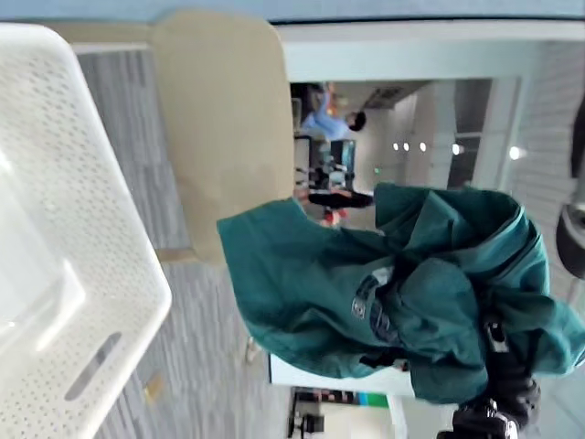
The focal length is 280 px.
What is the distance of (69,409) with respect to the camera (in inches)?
12.55

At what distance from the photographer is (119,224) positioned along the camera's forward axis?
37.3cm

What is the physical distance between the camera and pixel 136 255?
398mm

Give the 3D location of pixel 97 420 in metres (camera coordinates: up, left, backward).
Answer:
(-0.230, 0.242, -0.328)

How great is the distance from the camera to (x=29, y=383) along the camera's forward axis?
1.043 feet

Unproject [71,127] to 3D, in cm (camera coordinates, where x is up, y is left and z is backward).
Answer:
(11.0, 25.1, -30.3)

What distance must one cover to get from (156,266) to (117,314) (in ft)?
0.322

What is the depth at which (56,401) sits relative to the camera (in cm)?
31.7

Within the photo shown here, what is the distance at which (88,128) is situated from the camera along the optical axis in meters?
0.306

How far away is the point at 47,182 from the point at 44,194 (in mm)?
19

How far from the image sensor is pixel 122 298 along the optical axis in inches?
16.90

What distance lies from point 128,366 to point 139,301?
92 mm

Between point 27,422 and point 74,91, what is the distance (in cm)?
36.2

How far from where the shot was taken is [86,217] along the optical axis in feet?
1.200

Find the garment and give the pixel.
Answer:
[393,293]
